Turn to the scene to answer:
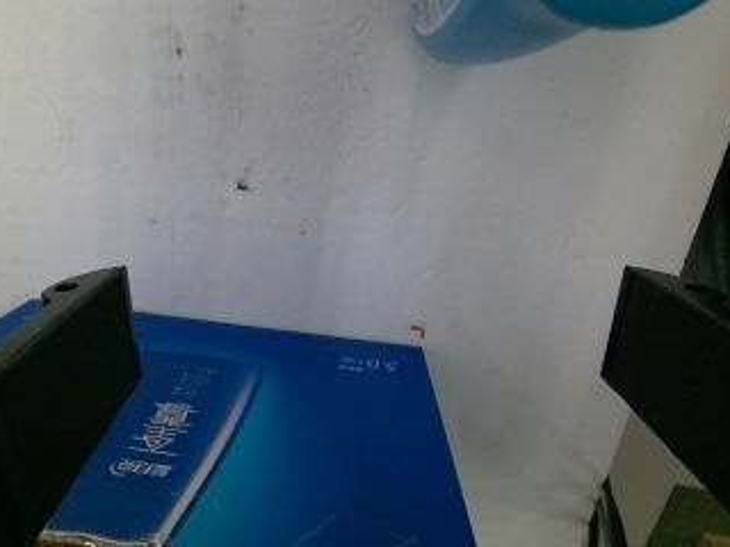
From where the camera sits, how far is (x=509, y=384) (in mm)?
320

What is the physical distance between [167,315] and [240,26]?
6.69 inches

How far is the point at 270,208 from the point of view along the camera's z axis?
0.910 ft

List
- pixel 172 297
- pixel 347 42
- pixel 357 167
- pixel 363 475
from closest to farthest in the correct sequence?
pixel 363 475 → pixel 347 42 → pixel 357 167 → pixel 172 297

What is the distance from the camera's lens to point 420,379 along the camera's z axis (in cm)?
27.2

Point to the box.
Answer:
[299,445]

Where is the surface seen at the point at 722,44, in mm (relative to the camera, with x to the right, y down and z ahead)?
(177, -115, 260)

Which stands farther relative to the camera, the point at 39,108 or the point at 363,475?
the point at 39,108

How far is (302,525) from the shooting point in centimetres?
16.9

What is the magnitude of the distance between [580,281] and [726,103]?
115mm

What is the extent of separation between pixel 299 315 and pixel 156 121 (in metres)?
0.136

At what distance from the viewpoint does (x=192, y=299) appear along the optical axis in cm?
29.4

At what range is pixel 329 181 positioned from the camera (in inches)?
10.77

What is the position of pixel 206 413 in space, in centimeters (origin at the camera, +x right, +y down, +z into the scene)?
(-7.1, 6.3, 21.6)

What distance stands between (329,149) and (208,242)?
8.8 centimetres

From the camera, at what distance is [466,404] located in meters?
0.324

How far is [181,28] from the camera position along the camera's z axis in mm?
245

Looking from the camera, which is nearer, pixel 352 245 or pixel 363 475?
pixel 363 475
